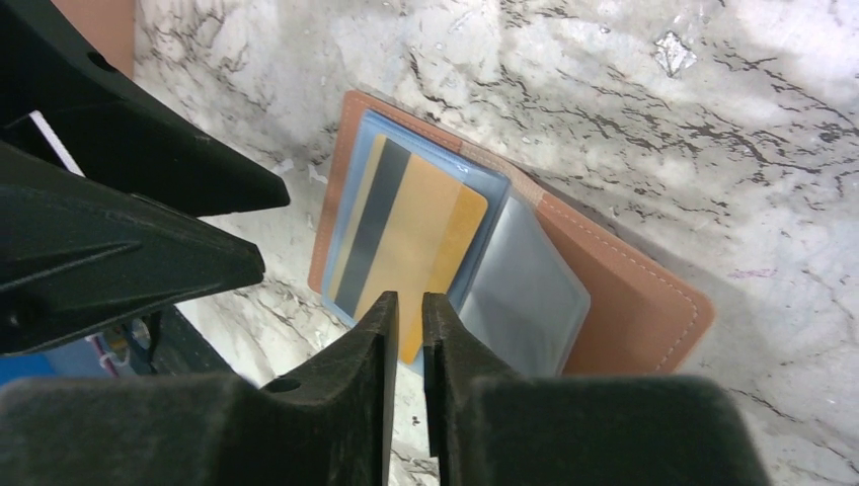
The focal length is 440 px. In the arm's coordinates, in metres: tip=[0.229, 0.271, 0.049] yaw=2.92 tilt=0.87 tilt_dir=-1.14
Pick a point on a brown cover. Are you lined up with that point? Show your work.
Brown cover: at (648, 321)
Going straight down, the gripper lands at: (451, 282)
Gap right in the picture ≈ 0.067 m
Gap up in the picture ≈ -0.003 m
Picture right, in the arm's axes = (cos(yaw), sin(yaw)) = (cos(2.92), sin(2.92)) = (-0.976, 0.220)
Picture up, in the arm's axes = (-sin(yaw), cos(yaw)) = (-0.220, -0.976)
Move = gap right · picture right + gap up · picture up = 0.067 · (-0.976, 0.220) + (-0.003) · (-0.220, -0.976) = (-0.065, 0.018) m
Goal = tip + move = (0.229, 0.271) + (-0.065, 0.018) = (0.164, 0.289) m
Length of the move = √((-0.065)² + 0.018²) = 0.067 m
Lined up (within 0.02 m)? 0.067 ≥ 0.02, so no
